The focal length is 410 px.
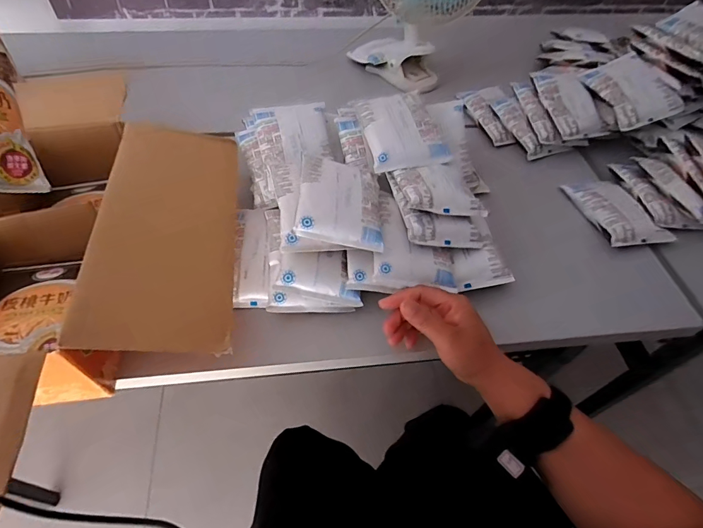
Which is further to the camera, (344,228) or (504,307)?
(504,307)

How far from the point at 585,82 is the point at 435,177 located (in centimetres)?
39.9

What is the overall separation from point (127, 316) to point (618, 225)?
590 mm

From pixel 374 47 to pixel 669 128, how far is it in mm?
529

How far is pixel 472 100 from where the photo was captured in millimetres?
712

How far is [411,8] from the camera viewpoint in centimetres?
70.8

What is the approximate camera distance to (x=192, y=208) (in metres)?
0.43

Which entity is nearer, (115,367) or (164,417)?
(115,367)

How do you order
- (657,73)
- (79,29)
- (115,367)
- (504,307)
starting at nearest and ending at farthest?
(115,367) → (657,73) → (504,307) → (79,29)

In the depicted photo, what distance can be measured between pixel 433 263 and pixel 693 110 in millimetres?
590

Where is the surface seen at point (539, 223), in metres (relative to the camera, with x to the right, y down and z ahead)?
(0.311, -0.068, 0.687)

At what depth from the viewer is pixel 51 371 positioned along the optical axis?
1.225 ft

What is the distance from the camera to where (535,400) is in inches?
15.40

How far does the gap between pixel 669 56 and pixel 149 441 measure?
1.38 m

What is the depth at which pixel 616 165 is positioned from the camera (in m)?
0.64

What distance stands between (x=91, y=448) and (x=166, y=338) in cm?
96.0

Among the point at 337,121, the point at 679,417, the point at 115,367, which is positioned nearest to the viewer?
the point at 115,367

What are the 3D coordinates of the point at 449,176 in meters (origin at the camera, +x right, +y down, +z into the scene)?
(0.115, -0.103, 0.483)

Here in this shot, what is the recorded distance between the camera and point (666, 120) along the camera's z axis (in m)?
0.68

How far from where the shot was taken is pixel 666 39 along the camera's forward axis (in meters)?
0.66

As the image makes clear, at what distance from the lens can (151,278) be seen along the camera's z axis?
38.2 cm

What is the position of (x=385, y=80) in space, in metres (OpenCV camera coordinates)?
(0.067, -0.358, 0.797)

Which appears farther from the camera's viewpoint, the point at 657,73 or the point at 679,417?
the point at 679,417
